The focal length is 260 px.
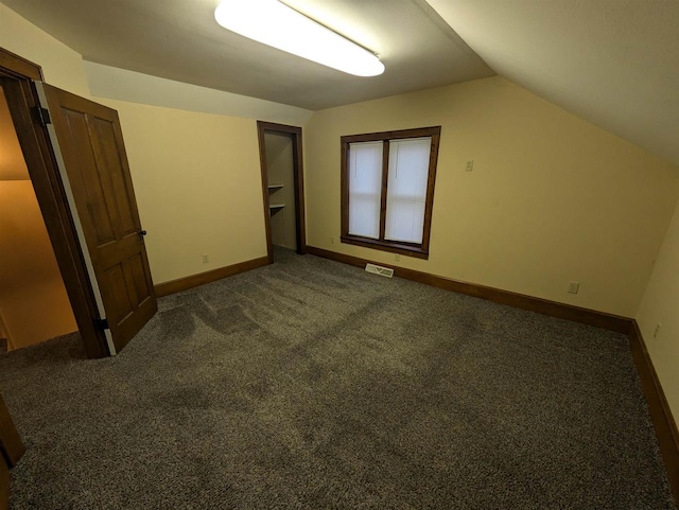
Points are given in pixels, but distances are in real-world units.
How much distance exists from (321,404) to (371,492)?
548mm

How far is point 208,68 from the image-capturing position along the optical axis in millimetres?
2311

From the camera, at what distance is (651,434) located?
144cm

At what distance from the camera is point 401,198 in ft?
11.6

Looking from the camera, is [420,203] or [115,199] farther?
[420,203]

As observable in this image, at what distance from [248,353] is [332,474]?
3.77ft

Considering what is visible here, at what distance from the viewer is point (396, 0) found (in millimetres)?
1338

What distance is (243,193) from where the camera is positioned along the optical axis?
12.2ft

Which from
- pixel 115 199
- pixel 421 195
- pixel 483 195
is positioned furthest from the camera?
pixel 421 195

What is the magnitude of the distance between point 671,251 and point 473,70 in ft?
6.93

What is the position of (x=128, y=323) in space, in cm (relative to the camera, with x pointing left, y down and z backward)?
(184, 60, -228)

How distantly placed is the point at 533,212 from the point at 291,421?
9.25ft

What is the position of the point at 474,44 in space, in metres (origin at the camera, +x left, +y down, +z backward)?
(-0.91, -1.42, -1.75)

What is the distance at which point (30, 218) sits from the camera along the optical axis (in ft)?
10.5

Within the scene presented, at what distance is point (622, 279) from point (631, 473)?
173 cm

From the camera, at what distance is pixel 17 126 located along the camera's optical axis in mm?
1646

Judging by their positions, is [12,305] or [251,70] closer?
[251,70]

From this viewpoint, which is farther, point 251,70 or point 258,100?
point 258,100

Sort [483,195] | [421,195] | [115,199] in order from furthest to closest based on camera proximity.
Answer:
[421,195]
[483,195]
[115,199]

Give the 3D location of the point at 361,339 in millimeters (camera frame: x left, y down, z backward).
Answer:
(-192, 750, -2303)

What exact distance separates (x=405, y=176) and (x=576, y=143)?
5.45ft

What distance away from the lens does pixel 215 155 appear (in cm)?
333

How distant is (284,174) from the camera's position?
185 inches
